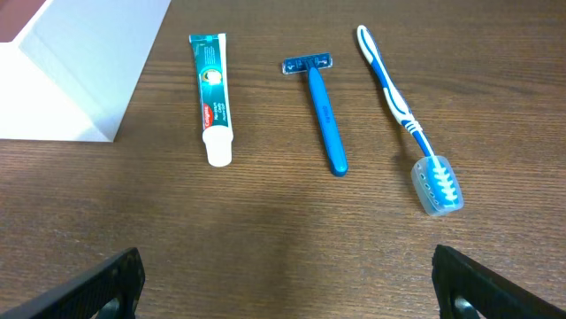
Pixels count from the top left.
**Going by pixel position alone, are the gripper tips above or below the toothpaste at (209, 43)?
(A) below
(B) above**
A

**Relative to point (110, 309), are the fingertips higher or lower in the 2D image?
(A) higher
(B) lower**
A

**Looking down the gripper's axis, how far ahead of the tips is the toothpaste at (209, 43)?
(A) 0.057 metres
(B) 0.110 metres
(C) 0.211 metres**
C

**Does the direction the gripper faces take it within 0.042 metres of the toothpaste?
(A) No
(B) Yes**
A

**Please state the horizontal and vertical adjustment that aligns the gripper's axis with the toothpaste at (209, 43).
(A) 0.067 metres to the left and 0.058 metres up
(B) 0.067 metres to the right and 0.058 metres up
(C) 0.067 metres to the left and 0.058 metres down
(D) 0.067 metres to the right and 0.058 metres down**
A

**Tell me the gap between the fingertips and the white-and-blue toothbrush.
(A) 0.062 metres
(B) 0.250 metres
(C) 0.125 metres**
C

